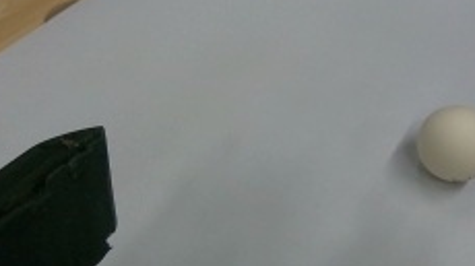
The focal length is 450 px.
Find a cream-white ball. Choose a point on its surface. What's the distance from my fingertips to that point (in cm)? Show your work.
Where the fingertips would meet: pixel (329, 159), depth ~ 11.4 cm
Cream-white ball: pixel (457, 143), depth ~ 21.8 cm
Ahead = object depth - fingertip depth = 21.8 - 11.4 = 10.4 cm
Right of the fingertips ~ 7.1 cm
Down from the fingertips ~ -0.1 cm
Distance = sqrt(ahead**2 + right**2 + down**2) = sqrt(10.4**2 + 7.1**2 + (-0.1)**2) = 12.6 cm
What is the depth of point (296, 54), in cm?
30.8
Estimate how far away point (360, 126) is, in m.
0.268
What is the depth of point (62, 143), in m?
0.075
